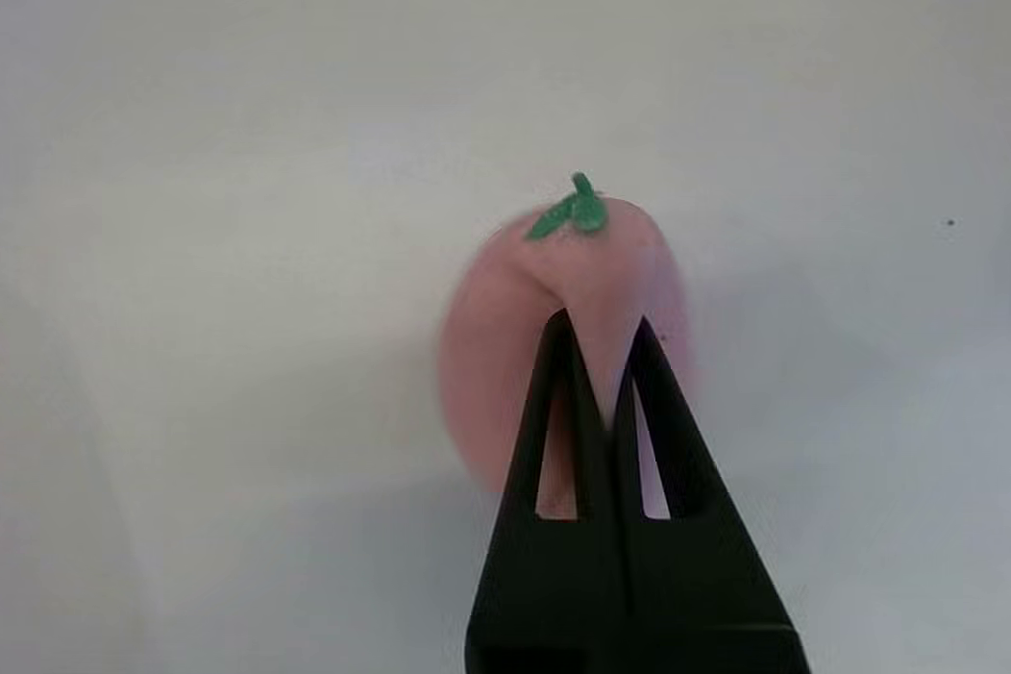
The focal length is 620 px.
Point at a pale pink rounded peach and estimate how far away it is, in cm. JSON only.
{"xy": [500, 320], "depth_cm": 15.6}
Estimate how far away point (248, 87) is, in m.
0.150
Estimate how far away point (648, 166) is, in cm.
16.4
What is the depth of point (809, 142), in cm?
17.0
